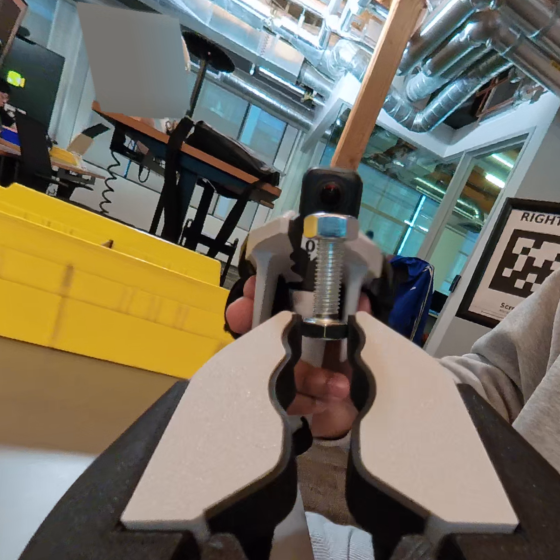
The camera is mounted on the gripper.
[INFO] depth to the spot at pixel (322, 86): 499 cm.
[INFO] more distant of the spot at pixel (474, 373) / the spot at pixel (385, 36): The spot at pixel (385, 36).
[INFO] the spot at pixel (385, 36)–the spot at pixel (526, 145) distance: 132 cm.
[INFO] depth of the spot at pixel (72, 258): 33 cm.
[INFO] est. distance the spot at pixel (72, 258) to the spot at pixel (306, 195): 19 cm.
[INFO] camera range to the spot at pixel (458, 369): 33 cm.
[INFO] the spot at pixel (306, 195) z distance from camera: 29 cm.
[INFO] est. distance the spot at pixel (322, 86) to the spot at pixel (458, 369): 523 cm.
